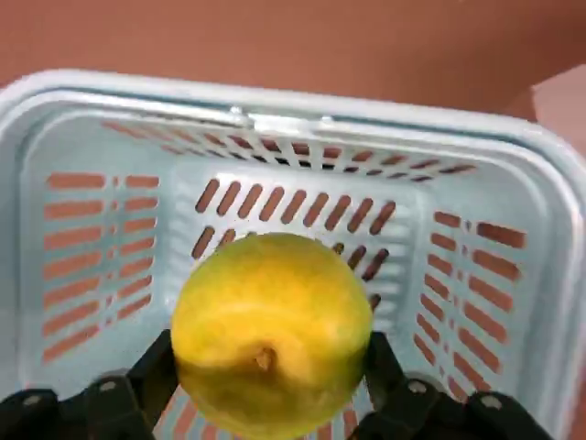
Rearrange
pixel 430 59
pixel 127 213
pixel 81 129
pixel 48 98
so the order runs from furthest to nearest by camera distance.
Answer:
pixel 430 59 → pixel 127 213 → pixel 81 129 → pixel 48 98

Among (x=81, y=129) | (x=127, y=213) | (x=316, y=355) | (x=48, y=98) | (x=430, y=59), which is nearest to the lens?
(x=316, y=355)

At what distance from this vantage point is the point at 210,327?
0.387 ft

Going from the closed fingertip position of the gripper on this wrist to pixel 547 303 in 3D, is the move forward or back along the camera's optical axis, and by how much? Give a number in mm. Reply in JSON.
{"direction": "forward", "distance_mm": 24}

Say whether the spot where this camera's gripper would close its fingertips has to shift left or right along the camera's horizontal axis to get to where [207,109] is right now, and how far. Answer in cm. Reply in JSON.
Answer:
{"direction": "left", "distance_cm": 3.4}

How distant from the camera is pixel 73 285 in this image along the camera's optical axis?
0.807 feet

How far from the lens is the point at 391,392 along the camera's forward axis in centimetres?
10.0

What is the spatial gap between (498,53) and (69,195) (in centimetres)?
37.3

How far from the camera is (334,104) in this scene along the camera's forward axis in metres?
0.165

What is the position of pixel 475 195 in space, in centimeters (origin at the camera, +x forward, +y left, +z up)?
(24.0, -12.3, 2.0)

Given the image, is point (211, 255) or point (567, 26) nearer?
point (211, 255)

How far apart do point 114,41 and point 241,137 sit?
9.31 inches

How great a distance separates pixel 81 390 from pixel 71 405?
180 millimetres

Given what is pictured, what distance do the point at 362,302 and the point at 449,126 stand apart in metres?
0.092

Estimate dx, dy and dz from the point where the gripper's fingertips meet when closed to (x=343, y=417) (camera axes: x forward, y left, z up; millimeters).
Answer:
(104, -45, -91)

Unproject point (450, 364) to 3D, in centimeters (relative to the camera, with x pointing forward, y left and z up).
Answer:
(26.3, -11.6, -10.4)

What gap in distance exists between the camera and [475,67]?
325mm

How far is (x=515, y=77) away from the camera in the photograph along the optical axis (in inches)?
12.75

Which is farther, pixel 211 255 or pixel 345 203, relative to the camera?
pixel 345 203

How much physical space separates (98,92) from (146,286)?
8.31 inches

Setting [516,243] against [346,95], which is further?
[346,95]

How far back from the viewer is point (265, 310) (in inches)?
4.57

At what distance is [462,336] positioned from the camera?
9.93 inches

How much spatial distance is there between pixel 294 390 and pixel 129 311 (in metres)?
0.245

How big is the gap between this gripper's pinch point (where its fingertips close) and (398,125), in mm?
114

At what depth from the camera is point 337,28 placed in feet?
1.078

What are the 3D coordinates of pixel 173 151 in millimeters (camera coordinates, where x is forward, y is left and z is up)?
(315, 108, 65)
